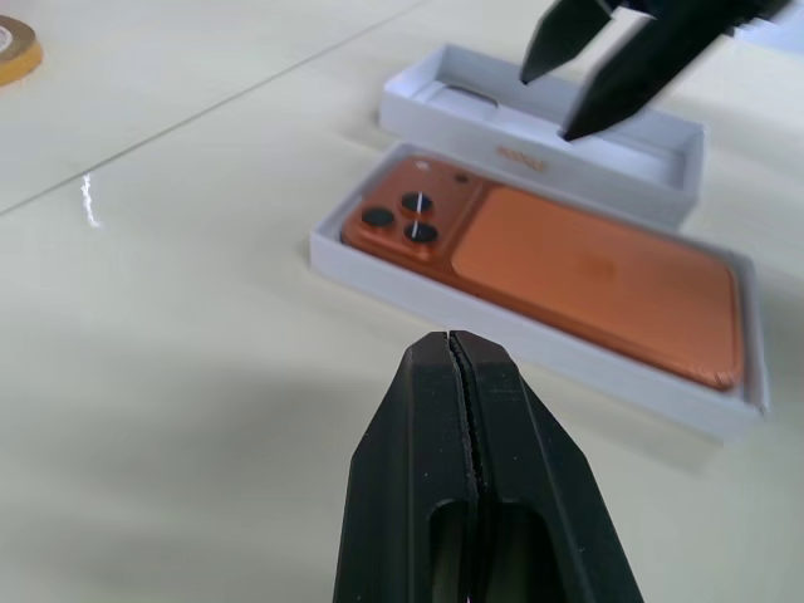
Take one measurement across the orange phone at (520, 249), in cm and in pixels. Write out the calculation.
True size ~ 15.9 cm
Edge pixels: (367, 192), (740, 332)
Apparent size = sqrt((740 - 367)**2 + (332 - 192)**2) = 398 px
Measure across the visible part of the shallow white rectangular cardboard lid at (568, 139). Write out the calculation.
True size ~ 19.2 cm
Edge pixels: (388, 80), (699, 183)
Apparent size = sqrt((699 - 388)**2 + (183 - 80)**2) = 328 px
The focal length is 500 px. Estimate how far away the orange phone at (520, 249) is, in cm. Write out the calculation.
Depth = focal length * true size / apparent size = 500 * 15.9 / 398 = 20.0 cm
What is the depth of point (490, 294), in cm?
18.9
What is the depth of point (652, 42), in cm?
15.6
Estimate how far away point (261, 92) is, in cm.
31.4
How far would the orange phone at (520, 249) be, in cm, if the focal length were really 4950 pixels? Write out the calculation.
Depth = focal length * true size / apparent size = 4950 * 15.9 / 398 = 197.8 cm
